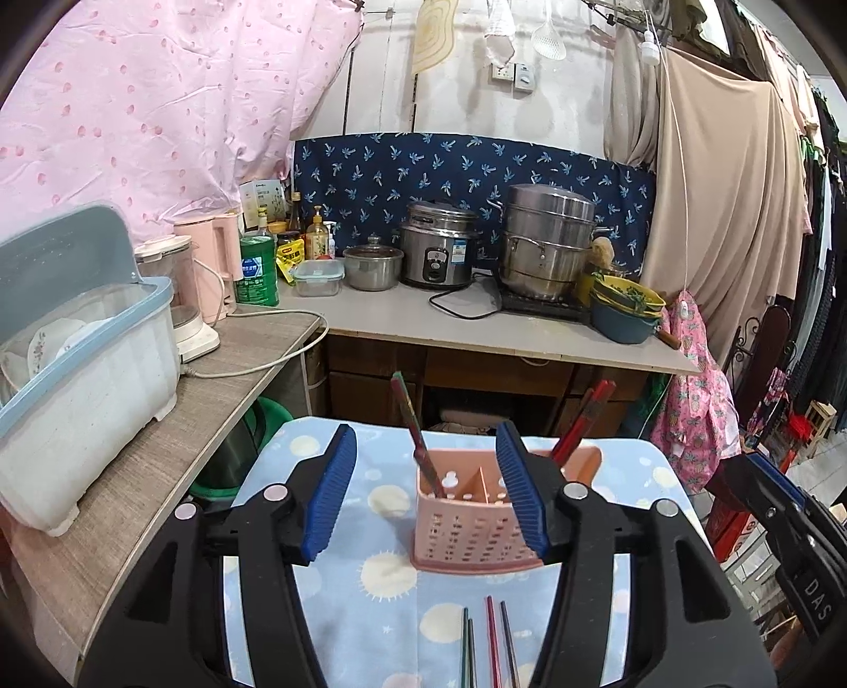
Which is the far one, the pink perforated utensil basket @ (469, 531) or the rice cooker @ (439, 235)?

the rice cooker

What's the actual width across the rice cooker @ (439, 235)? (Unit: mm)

235 mm

